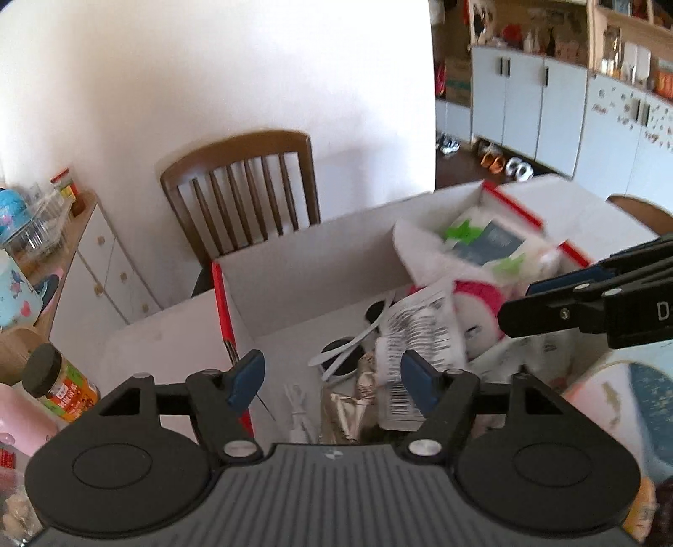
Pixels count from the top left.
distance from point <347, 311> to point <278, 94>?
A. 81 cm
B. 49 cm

A.

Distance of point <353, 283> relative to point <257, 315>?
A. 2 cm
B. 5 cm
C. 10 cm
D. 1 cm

C.

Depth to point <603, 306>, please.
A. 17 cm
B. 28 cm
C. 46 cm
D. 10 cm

D.

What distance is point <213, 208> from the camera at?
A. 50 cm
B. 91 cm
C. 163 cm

B.

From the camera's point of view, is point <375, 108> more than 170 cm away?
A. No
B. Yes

A.

